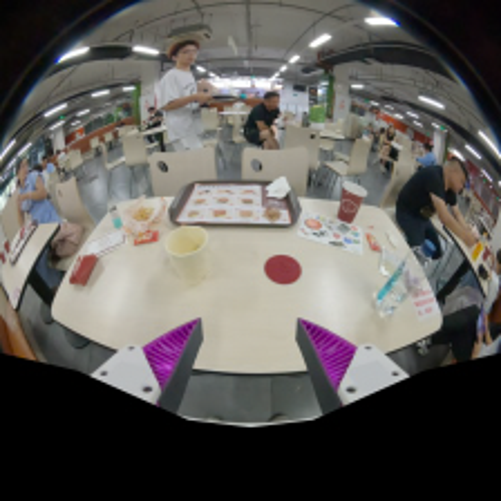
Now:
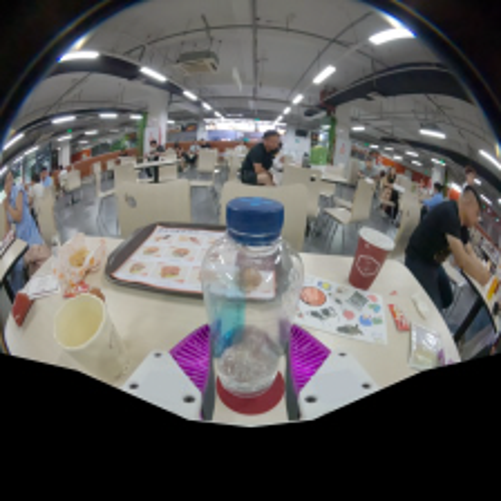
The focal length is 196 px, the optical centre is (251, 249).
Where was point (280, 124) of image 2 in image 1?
[277, 79]
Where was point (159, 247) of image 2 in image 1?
[205, 198]
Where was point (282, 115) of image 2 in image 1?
[279, 72]
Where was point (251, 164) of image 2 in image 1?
[253, 122]
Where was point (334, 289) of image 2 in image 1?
[327, 221]
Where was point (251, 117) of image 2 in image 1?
[247, 74]
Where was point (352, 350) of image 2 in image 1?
[338, 255]
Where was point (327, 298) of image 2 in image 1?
[323, 225]
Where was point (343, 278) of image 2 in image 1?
[334, 214]
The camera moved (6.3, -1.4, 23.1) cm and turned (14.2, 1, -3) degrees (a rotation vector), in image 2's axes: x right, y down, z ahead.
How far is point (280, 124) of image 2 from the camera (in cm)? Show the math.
Match in image 1: (277, 79)
Lens distortion: too large to triangulate
Depth ≈ 650.2 cm
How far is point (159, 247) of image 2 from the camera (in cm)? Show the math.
Match in image 1: (205, 198)
Lens distortion: too large to triangulate
Depth ≈ 47.1 cm
